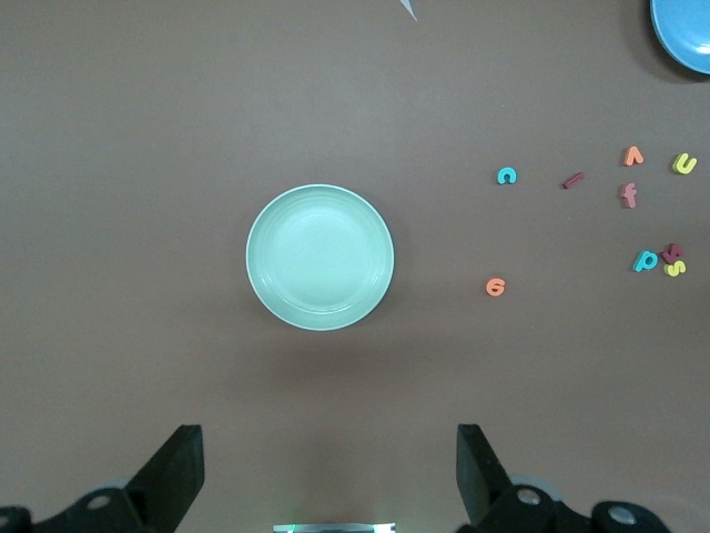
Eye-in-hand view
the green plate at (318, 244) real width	0.196 metres
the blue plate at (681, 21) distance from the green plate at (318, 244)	0.540 metres
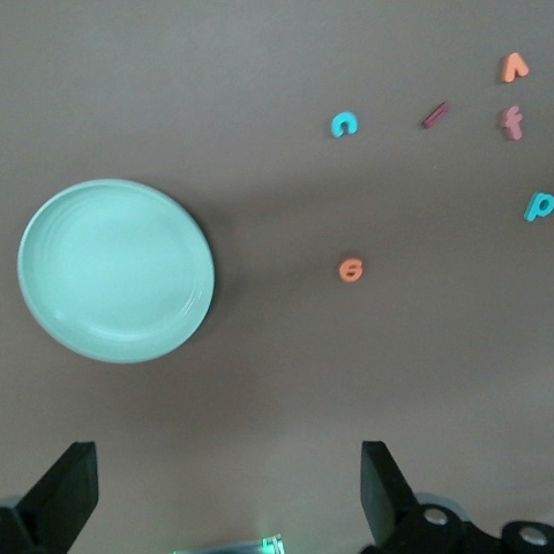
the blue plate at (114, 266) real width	0.197 metres
